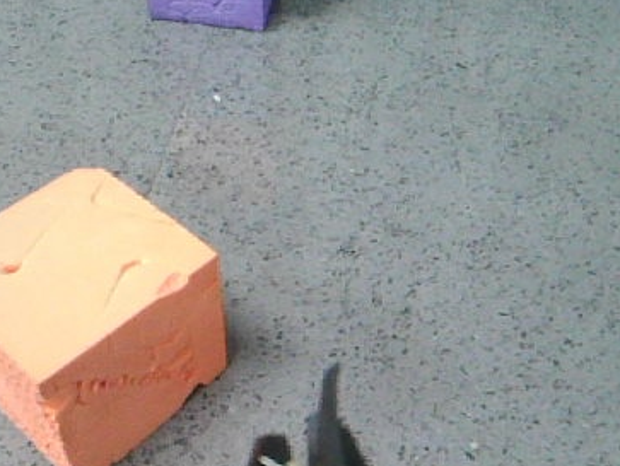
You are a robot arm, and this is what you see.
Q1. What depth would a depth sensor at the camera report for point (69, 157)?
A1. Somewhere near 14.1 inches.

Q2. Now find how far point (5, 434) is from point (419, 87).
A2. Approximately 9.4 inches.

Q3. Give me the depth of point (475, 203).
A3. I'd estimate 13.6 inches.

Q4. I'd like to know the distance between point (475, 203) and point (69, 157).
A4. Estimated: 6.8 inches.

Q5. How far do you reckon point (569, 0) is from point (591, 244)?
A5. That's roughly 7.0 inches.

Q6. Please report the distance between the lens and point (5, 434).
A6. Its depth is about 10.5 inches.

